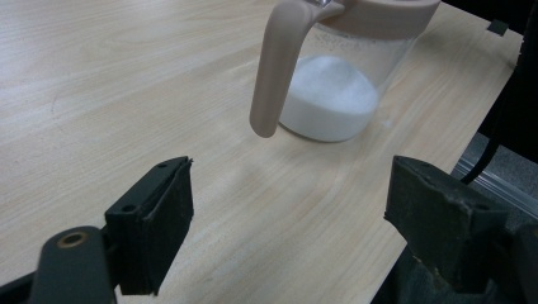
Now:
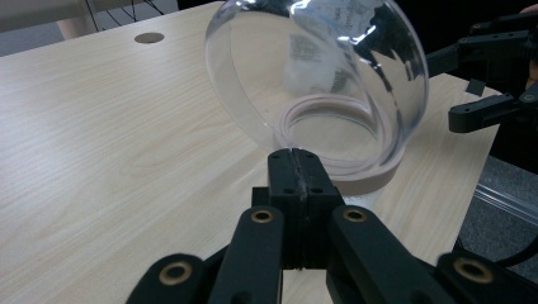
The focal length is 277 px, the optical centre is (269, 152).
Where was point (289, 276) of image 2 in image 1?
[283, 157]
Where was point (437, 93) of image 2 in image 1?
[456, 27]
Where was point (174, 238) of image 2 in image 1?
[156, 108]
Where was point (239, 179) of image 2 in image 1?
[235, 67]
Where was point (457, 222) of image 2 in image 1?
[467, 135]
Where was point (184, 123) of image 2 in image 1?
[178, 12]
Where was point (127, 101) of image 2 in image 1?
out of view
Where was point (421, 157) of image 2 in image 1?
[435, 77]
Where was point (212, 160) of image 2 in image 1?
[206, 47]
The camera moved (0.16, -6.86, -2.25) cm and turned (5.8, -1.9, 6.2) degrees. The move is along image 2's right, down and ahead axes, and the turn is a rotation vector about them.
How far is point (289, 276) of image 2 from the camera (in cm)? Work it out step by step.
In image 1: (283, 157)
Lens distortion: small
Without the rotation = (283, 157) rotated by (-5.8, 1.9, -6.2) degrees = (294, 183)
Parallax in y = 183 - 276 = -93 px
Pixels from centre = 183 - 152 = 31 px
Depth = (focal length * move down - pixels from centre * move ahead) / parallax = (277 * (-6.86) - 31 * (-2.25)) / (-93) = (-1900.22 - (-69.75)) / (-93) = -1830.47 / (-93) = 19.7 cm
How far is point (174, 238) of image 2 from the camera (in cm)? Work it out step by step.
In image 1: (156, 108)
Lens distortion: small
Without the rotation = (156, 108) rotated by (-5.8, 1.9, -6.2) degrees = (165, 148)
Parallax in y = 148 - 238 = -90 px
Pixels from centre = 148 - 152 = -4 px
Depth = (focal length * move down - pixels from centre * move ahead) / parallax = (277 * (-6.86) - (-4) * (-2.25)) / (-90) = (-1900.22 - 9) / (-90) = -1909.22 / (-90) = 21.2 cm
